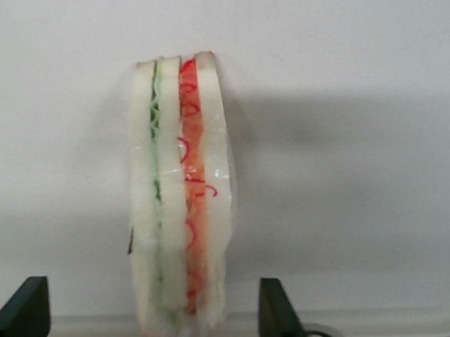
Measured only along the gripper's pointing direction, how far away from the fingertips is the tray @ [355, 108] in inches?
3.8

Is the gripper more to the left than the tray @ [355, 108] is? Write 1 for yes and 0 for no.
1

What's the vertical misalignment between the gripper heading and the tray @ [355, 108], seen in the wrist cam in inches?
up 2.6

